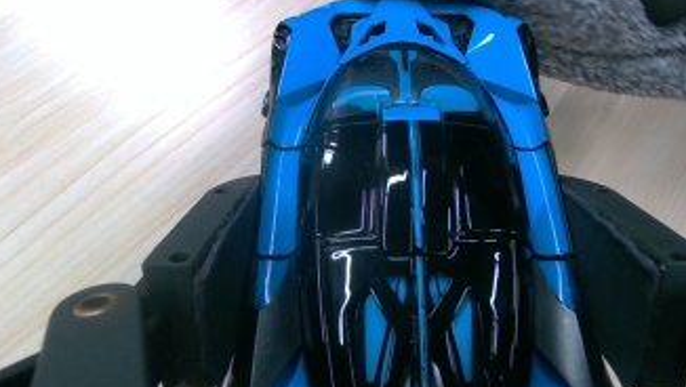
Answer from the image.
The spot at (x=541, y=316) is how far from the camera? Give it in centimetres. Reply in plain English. I'd say 7.5 cm.
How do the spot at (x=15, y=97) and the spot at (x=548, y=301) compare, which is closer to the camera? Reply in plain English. the spot at (x=548, y=301)
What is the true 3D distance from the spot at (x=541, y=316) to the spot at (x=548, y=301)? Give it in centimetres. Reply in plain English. Roughly 0.3 cm in a straight line.
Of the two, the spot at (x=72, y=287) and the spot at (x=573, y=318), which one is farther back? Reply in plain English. The spot at (x=72, y=287) is more distant.
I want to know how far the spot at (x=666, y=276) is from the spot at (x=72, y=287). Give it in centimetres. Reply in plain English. About 20.3 cm, straight-line.
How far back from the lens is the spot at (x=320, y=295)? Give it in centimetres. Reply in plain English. The spot at (x=320, y=295) sits about 7.7 cm away.
